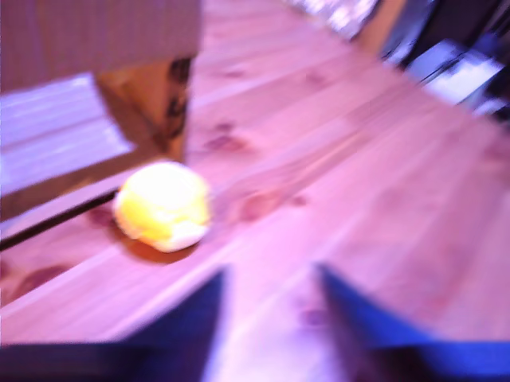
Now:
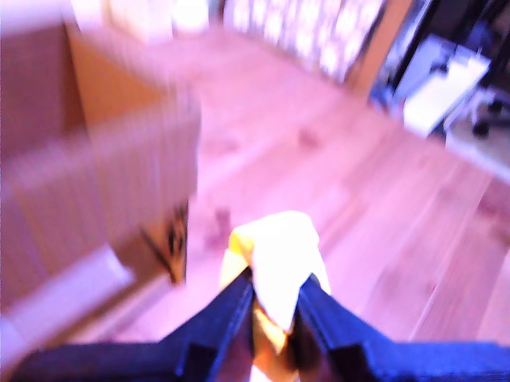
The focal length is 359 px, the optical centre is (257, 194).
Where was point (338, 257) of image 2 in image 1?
[340, 173]
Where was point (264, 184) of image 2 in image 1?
[269, 107]
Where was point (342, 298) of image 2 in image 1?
[342, 205]
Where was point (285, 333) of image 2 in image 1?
moved
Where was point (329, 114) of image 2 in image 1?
[337, 62]
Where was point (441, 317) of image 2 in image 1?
[442, 232]
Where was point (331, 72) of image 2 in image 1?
[341, 29]
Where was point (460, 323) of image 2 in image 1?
[462, 239]
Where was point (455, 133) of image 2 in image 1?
hidden
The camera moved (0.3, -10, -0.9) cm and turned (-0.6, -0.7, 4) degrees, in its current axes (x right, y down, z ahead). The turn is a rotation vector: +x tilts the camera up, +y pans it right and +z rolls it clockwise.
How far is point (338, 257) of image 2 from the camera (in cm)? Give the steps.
Same point in image 1: (340, 173)
Lens distortion: small
Corrected for the turn = (340, 173) rotated by (0.6, 0.7, -4) degrees = (343, 163)
Disparity in y = 163 - 257 = -94 px
Pixels from centre = 163 - 194 = -31 px
Depth = (focal length × move down - pixels from centre × move ahead) / disparity = (359 × (-10) - (-31) × (-0.9)) / (-94) = (-3590 - 27.9) / (-94) = -3617.9 / (-94) = 38.5 cm
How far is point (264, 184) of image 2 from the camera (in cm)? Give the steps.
Same point in image 1: (269, 107)
Lens distortion: small
Corrected for the turn = (269, 107) rotated by (0.6, 0.7, -4) degrees = (267, 102)
Disparity in y = 102 - 184 = -82 px
Pixels from centre = 102 - 194 = -92 px
Depth = (focal length × move down - pixels from centre × move ahead) / disparity = (359 × (-10) - (-92) × (-0.9)) / (-82) = (-3590 - 82.8) / (-82) = -3672.8 / (-82) = 44.8 cm
